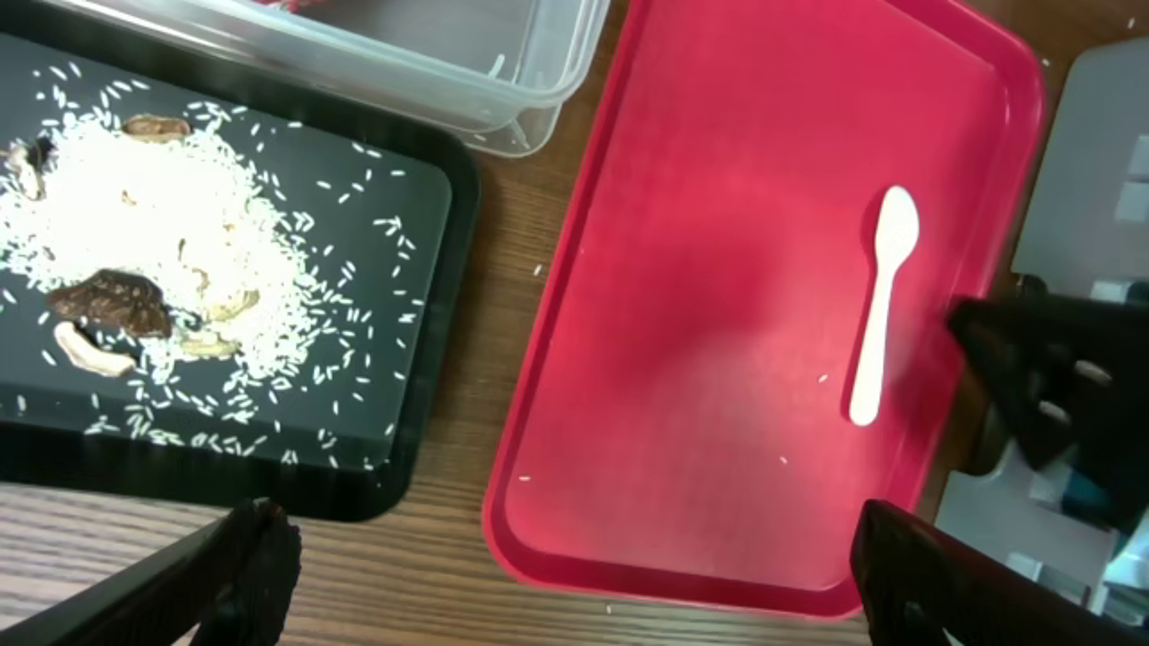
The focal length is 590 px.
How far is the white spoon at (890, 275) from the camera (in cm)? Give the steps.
Actual size ≈ 15.6 cm
Endpoints: (868, 423), (904, 189)
Size in pixels = √((904 - 868)² + (423 - 189)²) = 237 px
Depth = focal length · actual size / size in pixels = 590 · 15.6 / 237 = 38.8 cm
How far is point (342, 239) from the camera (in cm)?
28.6
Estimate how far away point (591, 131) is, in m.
0.315
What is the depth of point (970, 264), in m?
0.400
